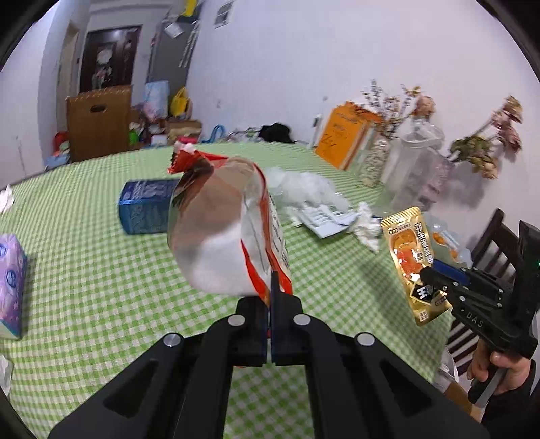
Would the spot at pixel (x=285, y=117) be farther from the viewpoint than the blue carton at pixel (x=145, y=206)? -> yes
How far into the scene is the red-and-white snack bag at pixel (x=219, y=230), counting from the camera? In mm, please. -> About 91mm from the camera.
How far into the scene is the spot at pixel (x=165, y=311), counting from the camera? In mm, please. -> Somewhere near 195mm.
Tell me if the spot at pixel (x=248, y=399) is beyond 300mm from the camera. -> no
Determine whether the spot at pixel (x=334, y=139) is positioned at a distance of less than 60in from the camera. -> yes
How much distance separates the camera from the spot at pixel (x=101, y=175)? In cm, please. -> Around 34.9cm.
